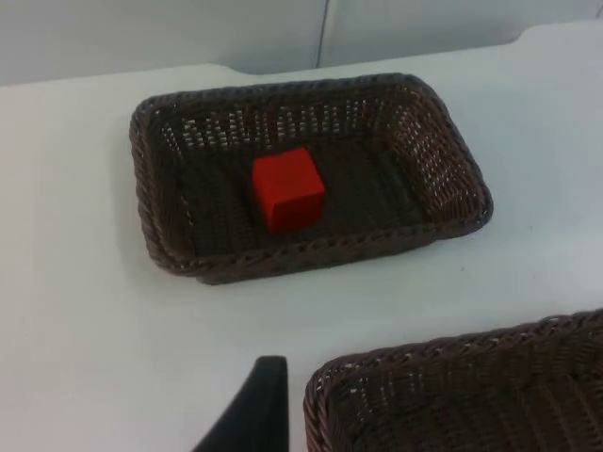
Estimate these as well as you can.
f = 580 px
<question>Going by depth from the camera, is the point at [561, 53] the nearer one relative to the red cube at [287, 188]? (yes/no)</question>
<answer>no</answer>
